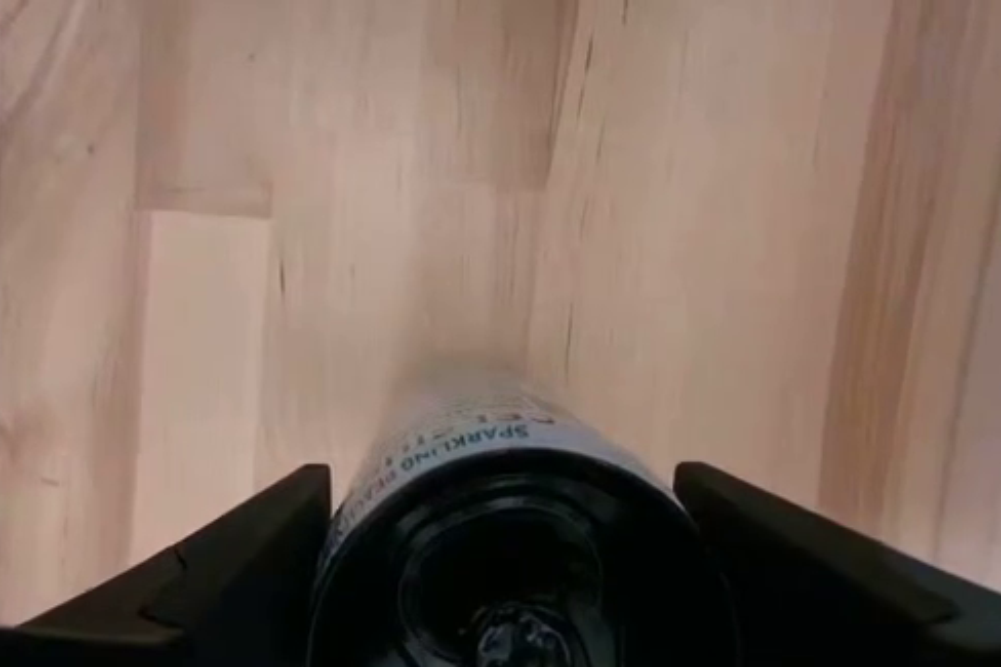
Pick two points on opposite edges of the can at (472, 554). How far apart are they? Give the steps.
True size ≈ 4.8 cm
Endpoints: (323, 554), (706, 554)
Apparent size = 706 - 323 = 383 px
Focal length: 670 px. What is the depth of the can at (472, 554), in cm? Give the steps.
Distance from the camera = focal length · true size / apparent size = 670 · 4.8 / 383 = 8.4 cm
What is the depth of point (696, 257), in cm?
23.3
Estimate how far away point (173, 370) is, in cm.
23.1
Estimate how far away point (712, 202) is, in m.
0.231
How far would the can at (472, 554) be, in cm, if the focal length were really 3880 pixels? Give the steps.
Distance from the camera = focal length · true size / apparent size = 3880 · 4.8 / 383 = 48.6 cm
